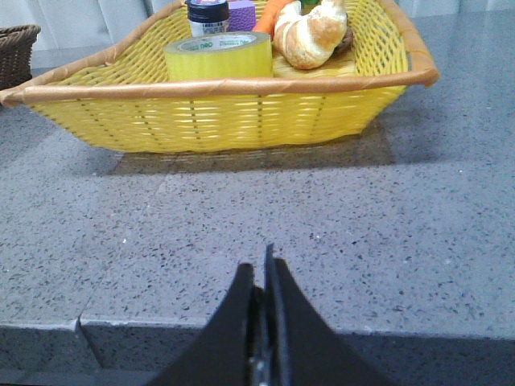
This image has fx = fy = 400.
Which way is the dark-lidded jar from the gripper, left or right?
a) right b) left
b
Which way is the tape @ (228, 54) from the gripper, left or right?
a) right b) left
b
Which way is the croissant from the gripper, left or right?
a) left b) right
b
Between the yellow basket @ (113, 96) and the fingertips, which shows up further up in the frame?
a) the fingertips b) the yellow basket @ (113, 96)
b
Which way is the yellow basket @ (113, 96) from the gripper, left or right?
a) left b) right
a
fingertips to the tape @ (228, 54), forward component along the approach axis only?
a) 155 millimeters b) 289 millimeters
b
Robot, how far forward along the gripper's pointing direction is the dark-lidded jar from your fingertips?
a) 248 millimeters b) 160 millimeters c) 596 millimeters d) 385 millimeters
d
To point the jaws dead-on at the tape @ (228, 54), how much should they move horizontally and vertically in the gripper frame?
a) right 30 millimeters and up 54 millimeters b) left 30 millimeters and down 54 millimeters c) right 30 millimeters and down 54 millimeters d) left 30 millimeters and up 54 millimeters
d
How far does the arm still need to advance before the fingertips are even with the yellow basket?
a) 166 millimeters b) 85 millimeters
a
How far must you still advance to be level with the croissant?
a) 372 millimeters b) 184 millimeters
a
